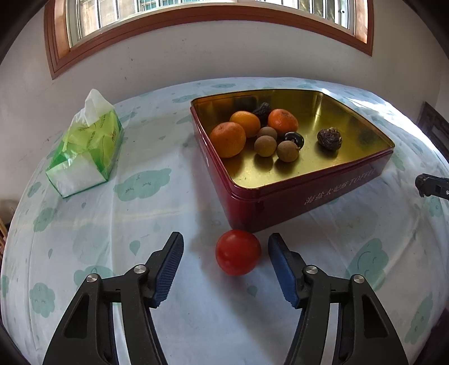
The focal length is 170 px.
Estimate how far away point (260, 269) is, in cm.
11.4
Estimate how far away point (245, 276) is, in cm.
11.2
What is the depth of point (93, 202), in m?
0.161
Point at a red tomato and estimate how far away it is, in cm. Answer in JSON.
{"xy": [237, 250], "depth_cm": 10.1}
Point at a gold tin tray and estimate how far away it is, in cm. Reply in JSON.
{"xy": [315, 110], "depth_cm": 26.8}
